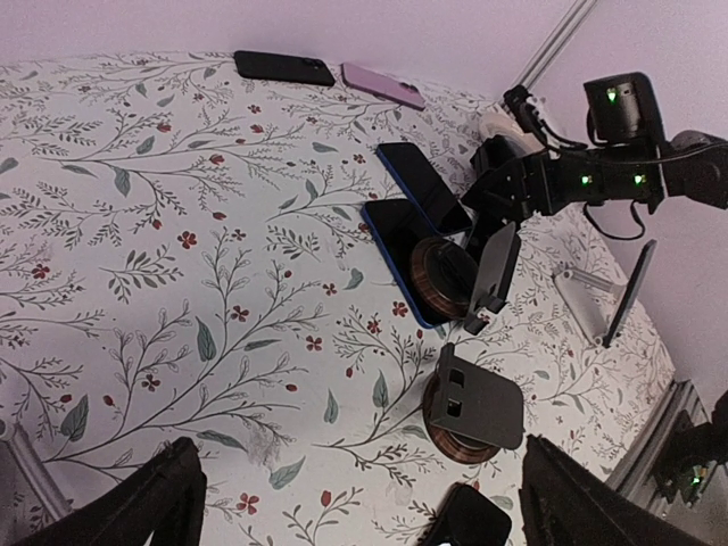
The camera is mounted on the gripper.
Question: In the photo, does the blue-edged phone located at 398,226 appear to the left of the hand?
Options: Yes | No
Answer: No

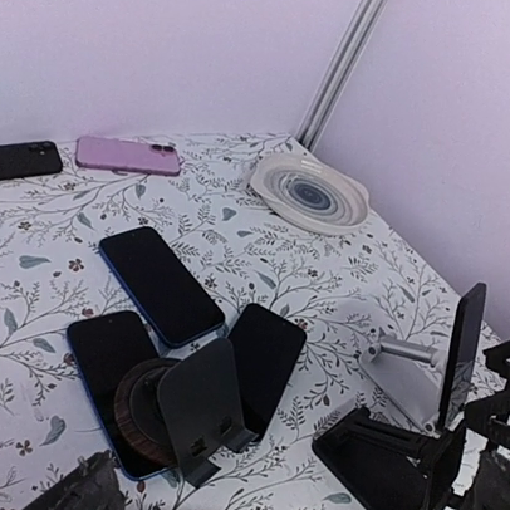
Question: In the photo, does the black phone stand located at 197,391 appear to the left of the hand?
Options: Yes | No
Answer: Yes

